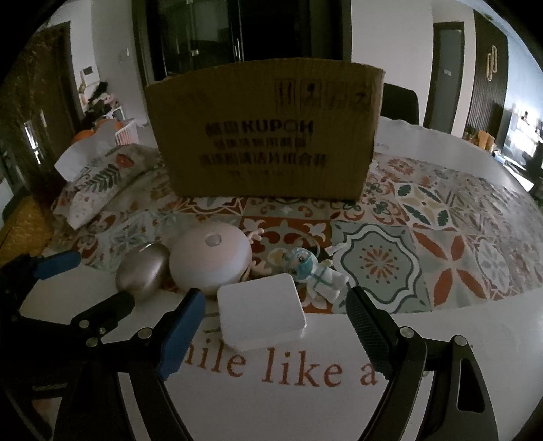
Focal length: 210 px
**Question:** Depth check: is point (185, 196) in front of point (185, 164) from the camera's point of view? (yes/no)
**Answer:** No

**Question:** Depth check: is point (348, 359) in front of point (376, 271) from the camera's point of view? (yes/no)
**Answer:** Yes

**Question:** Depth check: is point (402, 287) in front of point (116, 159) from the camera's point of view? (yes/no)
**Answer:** Yes

